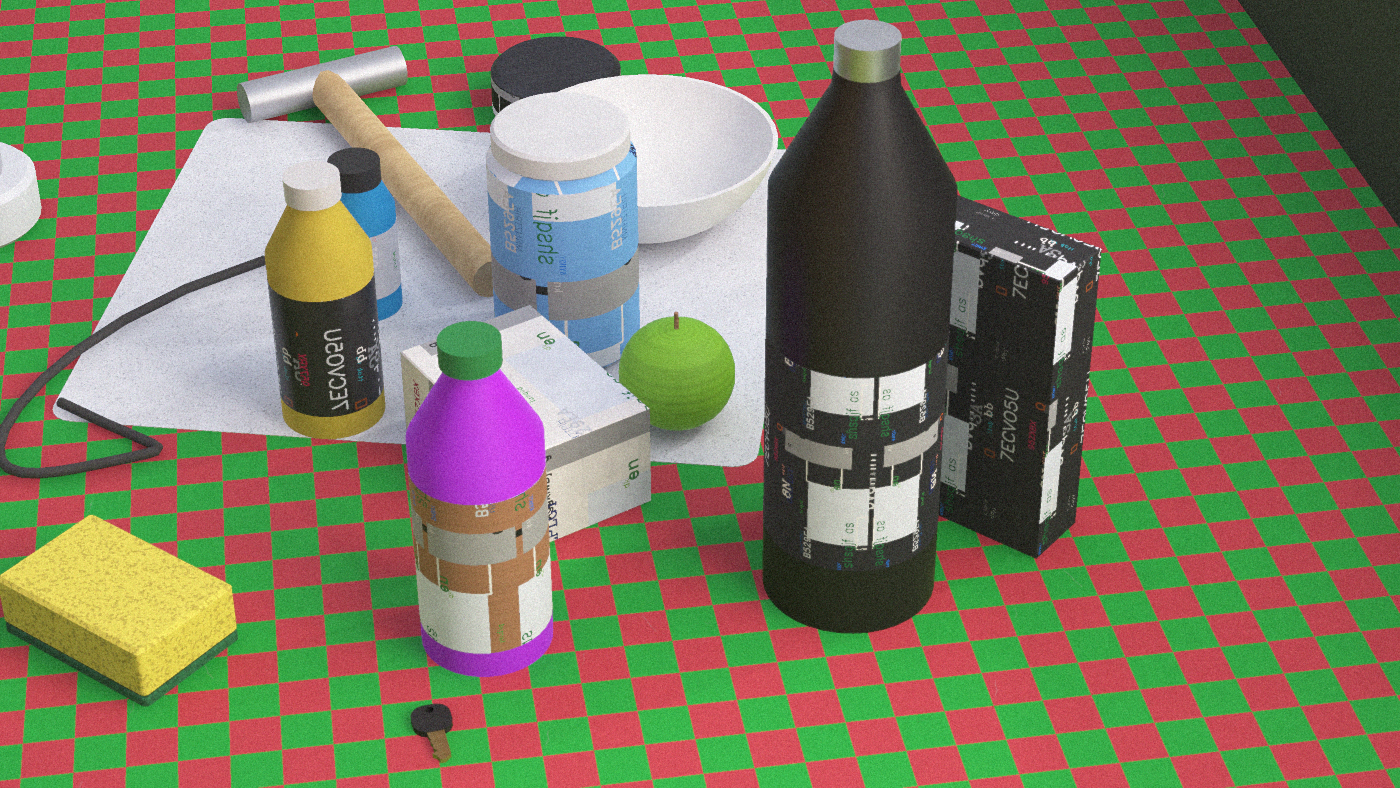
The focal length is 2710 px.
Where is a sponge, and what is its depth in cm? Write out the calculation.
Pixel: (118, 609)
Endpoints: (27, 557), (211, 659)
Size in pixels = √((211 - 27)² + (659 - 557)²) = 210 px
Real size ≈ 10.6 cm
Depth = focal length × real size / size in pixels = 2710 × 10.6 / 210 = 136.8 cm
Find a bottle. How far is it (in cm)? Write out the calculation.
Pixel: (479, 512)
Endpoints: (411, 503), (546, 493)
Size in pixels = √((546 - 411)² + (503 - 493)²) = 135 px
Real size ≈ 6.4 cm
Depth = focal length × real size / size in pixels = 2710 × 6.4 / 135 = 128.5 cm
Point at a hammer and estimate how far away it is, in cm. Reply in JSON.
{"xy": [368, 131], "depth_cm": 171.7}
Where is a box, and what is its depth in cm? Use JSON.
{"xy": [1016, 377], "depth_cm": 134.9}
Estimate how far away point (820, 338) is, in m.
1.26
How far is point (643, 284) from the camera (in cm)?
161.5
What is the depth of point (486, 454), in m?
1.25
